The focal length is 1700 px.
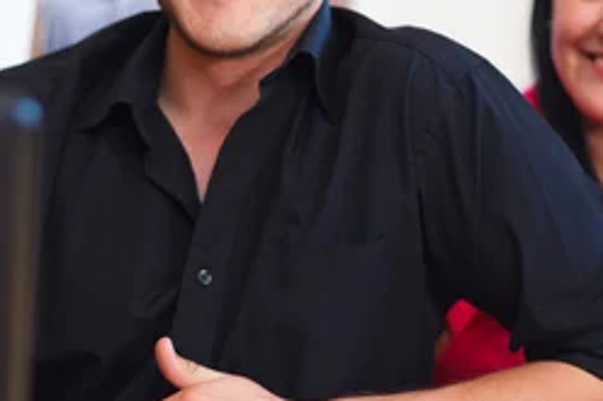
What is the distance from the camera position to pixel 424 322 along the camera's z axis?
1.61 m

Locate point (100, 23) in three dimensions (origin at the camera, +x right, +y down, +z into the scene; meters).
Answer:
(-0.29, -0.26, 2.49)

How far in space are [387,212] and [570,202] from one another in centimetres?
17

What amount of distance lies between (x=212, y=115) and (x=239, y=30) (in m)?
0.09

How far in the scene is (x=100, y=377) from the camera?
1540 mm

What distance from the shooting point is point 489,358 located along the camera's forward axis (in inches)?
73.4

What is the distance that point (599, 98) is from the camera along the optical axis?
2.09m

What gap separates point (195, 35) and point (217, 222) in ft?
0.60

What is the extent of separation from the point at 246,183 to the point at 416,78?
0.63 feet

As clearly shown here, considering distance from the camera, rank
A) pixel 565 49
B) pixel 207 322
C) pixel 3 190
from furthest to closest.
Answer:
pixel 565 49
pixel 207 322
pixel 3 190

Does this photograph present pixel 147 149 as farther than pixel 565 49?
No

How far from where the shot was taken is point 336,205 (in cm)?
157

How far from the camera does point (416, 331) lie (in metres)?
1.60

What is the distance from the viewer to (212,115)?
5.36ft

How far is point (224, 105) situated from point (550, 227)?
1.11 ft

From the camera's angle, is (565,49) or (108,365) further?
(565,49)

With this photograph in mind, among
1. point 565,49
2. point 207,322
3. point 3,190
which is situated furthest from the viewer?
point 565,49

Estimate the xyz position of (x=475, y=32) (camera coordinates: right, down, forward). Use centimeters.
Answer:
(49, -47, 474)

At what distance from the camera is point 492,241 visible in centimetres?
154

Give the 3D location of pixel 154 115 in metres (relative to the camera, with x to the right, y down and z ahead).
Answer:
(-0.14, -0.08, 1.61)

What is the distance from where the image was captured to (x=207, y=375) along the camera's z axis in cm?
134

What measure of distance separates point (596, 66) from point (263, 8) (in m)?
0.64
